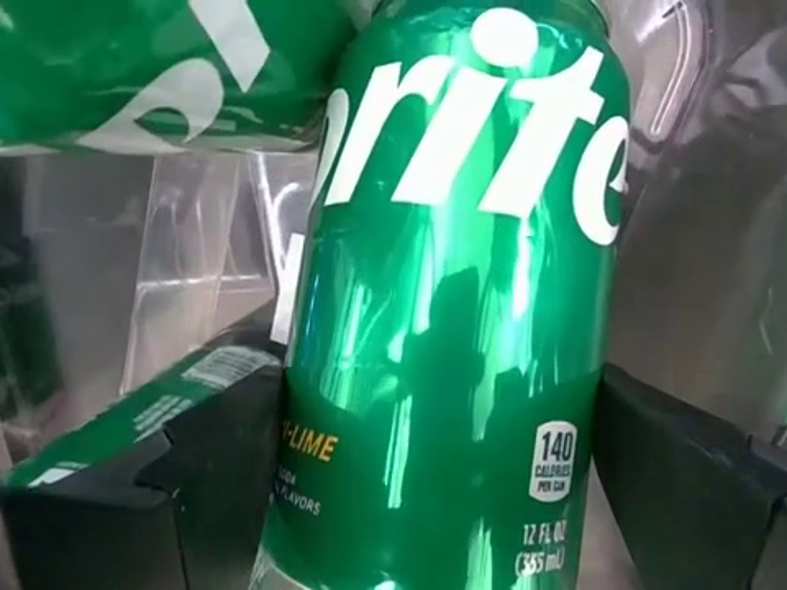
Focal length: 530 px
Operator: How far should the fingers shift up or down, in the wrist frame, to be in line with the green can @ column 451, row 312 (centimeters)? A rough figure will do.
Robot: up: 3 cm
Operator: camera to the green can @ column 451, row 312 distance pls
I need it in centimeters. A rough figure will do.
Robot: 8 cm
